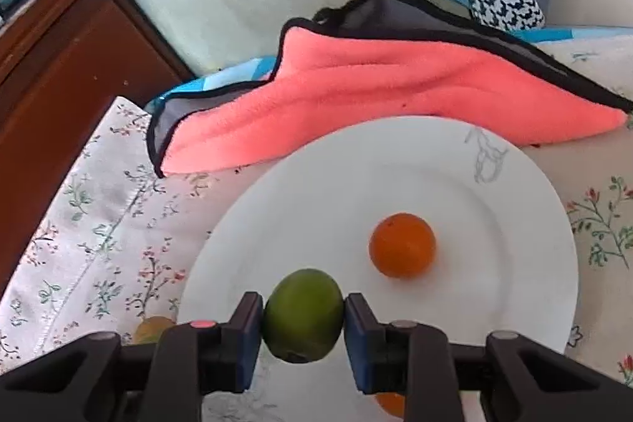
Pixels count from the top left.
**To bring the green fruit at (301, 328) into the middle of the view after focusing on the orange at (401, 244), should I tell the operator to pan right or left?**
left

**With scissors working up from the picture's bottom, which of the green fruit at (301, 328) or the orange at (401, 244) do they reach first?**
the green fruit

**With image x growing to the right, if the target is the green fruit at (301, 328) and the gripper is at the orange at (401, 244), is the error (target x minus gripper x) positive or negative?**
negative

